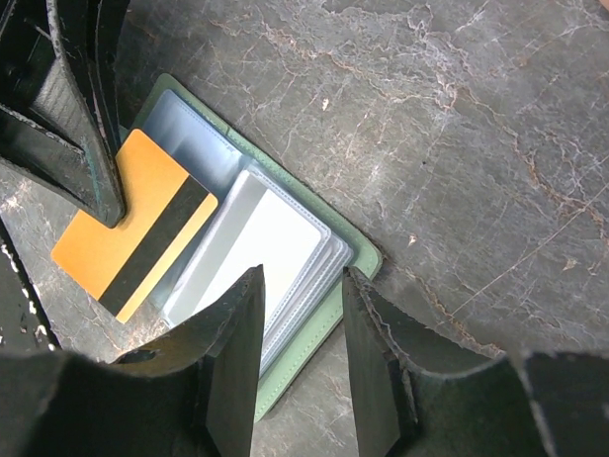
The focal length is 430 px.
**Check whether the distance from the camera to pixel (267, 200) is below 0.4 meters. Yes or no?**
Yes.

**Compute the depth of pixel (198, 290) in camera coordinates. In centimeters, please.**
20.9 centimeters.

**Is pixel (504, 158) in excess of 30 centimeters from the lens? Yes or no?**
No.

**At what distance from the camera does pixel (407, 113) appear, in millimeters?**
179 millimeters.

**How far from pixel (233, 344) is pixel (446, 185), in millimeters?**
119 millimeters.

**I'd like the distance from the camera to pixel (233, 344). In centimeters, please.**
8.6 centimeters.

